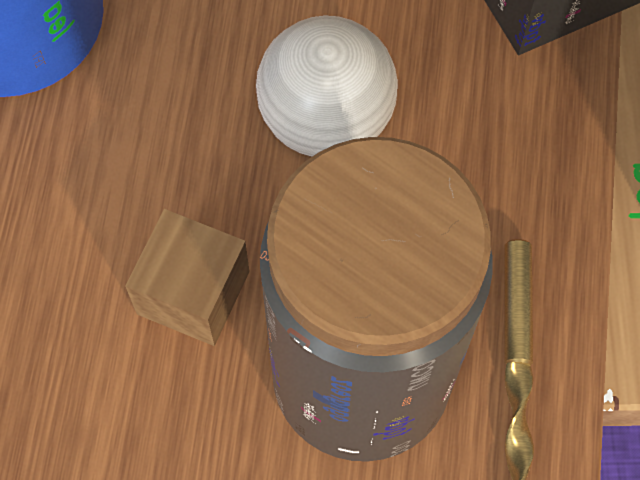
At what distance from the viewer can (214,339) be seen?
1.652 ft

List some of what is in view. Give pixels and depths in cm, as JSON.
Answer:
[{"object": "jar", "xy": [372, 293], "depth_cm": 36.0}, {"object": "ball", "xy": [326, 84], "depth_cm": 49.1}]

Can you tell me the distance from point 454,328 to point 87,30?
0.242 metres

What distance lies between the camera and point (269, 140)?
0.542 metres

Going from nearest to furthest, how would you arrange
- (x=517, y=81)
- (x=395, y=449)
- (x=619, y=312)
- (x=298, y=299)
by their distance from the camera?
(x=298, y=299)
(x=395, y=449)
(x=619, y=312)
(x=517, y=81)

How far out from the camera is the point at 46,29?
1.673 feet

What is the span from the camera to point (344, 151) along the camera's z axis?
0.376 m

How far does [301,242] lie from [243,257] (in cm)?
13.4

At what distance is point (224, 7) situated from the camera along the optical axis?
1.856ft

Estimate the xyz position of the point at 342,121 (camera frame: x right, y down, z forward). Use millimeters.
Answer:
(9, -45, 496)

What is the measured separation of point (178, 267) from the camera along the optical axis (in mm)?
485

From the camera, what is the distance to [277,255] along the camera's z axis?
1.195 feet

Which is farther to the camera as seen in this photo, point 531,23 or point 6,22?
point 531,23

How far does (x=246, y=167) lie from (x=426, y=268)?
18.9 centimetres

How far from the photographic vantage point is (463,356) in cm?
41.6

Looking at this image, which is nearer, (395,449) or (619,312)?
(395,449)

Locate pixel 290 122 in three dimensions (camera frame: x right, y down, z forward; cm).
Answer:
(-1.1, -4.5, 50.1)

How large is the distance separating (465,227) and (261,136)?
191 millimetres
